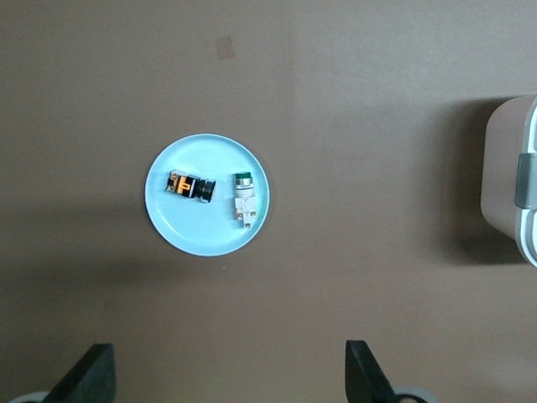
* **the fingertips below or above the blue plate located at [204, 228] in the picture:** below
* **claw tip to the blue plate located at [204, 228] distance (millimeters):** 448
